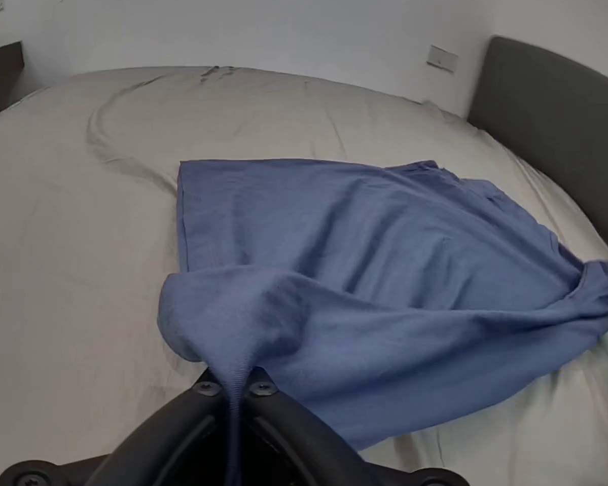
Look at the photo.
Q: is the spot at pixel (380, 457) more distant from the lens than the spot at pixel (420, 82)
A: Nope
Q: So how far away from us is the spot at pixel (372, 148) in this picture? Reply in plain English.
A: Maybe 57.7 cm.
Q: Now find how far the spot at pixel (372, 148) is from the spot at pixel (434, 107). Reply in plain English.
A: They're about 93.4 cm apart.
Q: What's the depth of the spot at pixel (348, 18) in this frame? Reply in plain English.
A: That's 97.5 cm.
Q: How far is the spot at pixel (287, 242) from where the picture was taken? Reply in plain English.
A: That's 25.7 cm.
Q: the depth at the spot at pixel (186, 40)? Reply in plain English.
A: Maybe 91.7 cm.
